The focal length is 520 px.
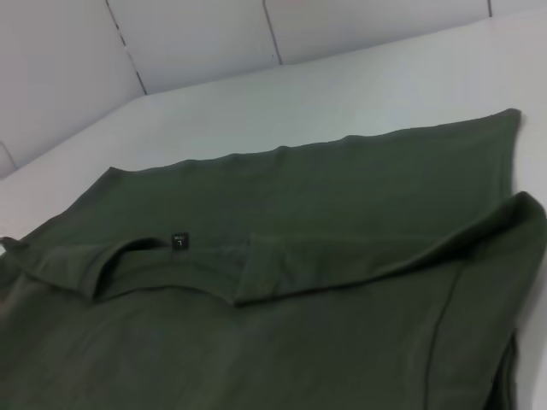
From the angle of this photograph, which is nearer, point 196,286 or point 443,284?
point 443,284

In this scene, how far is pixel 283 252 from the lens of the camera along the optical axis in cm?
40.7

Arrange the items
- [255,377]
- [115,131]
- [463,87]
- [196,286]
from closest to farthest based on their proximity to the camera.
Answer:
[255,377] → [196,286] → [463,87] → [115,131]

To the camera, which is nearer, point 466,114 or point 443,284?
point 443,284

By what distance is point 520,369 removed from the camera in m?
0.246

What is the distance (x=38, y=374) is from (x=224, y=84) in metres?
0.779

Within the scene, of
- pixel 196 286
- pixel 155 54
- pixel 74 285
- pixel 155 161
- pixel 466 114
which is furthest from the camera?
pixel 155 54

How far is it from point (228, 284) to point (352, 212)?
0.119m

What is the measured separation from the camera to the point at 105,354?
0.365 meters

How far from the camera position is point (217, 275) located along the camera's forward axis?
1.340ft

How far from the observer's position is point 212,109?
911 millimetres

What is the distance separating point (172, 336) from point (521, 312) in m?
0.220

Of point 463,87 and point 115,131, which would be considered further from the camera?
point 115,131

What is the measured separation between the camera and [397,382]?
0.837ft

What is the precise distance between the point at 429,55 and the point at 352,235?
485mm

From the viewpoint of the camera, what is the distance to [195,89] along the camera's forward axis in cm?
111.6

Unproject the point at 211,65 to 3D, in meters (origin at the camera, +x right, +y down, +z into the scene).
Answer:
(-0.144, -0.304, 1.113)

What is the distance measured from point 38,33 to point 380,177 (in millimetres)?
846

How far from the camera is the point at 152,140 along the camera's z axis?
2.805ft

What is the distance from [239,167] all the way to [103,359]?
0.302 metres

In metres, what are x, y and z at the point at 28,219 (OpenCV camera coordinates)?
(-0.331, 0.016, 0.693)

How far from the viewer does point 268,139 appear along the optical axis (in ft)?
2.204

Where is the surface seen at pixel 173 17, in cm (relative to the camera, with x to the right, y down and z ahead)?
(-21.9, -39.8, 109.3)
